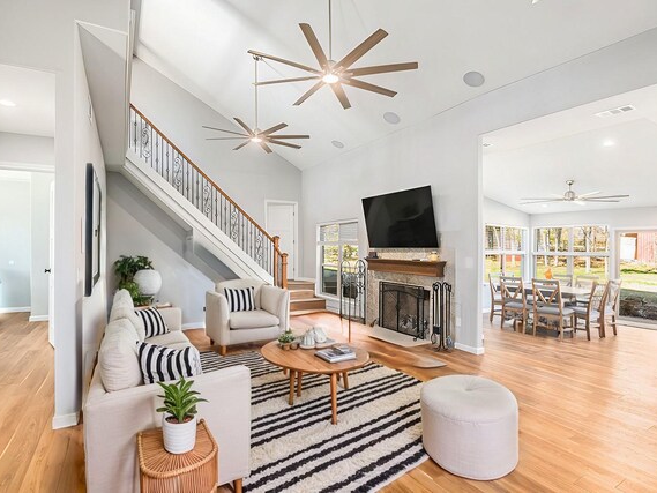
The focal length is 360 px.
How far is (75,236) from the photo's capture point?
2.82 metres

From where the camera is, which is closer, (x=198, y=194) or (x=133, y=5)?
(x=133, y=5)

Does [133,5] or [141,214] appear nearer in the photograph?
[133,5]

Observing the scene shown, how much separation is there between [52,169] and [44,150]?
0.25 metres

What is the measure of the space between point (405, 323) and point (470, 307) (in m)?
1.35

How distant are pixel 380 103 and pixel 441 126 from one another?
3.27ft

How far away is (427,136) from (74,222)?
474cm

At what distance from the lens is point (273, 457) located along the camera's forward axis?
2.43 meters

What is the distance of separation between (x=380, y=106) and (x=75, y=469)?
5.50 m

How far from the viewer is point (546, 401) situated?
345 centimetres

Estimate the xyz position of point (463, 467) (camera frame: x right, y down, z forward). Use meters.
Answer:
(0.85, 1.39, 2.29)

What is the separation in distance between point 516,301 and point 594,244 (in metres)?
3.51

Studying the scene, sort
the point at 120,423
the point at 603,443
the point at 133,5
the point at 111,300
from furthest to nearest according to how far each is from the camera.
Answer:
the point at 111,300 → the point at 133,5 → the point at 603,443 → the point at 120,423

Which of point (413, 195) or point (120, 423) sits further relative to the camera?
point (413, 195)

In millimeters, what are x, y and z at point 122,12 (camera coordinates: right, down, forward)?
(-1561, -1779, 2707)

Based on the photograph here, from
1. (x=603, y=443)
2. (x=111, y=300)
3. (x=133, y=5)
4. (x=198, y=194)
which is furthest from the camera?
(x=198, y=194)

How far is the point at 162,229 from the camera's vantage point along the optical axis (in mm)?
6454

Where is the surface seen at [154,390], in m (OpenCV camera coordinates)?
(-0.93, 0.77, 1.91)

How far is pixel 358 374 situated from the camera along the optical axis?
4.02 metres

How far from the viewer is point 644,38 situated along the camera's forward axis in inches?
133

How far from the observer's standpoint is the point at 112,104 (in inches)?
152

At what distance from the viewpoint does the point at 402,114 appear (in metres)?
5.65

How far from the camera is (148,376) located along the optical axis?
6.73 ft
